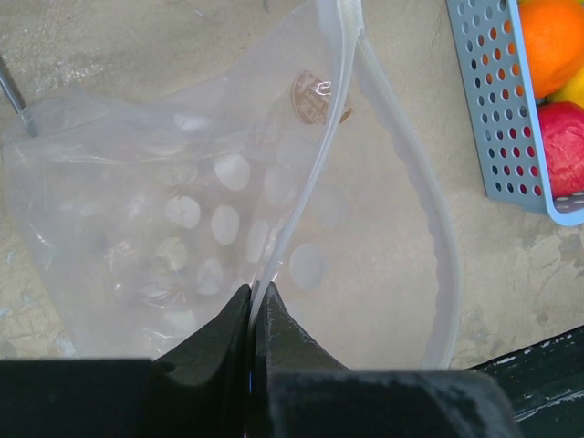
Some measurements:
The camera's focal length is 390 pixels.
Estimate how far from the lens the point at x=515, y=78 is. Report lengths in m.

That's 0.282 meters.

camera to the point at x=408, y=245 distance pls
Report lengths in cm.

Somewhere near 36.0 centimeters.

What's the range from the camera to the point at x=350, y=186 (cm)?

34.5 centimeters.

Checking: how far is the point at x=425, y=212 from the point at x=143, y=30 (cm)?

Approximately 28.1 centimeters.

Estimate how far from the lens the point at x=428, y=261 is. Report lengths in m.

Approximately 0.365 meters.

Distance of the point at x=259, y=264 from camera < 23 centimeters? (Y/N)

N

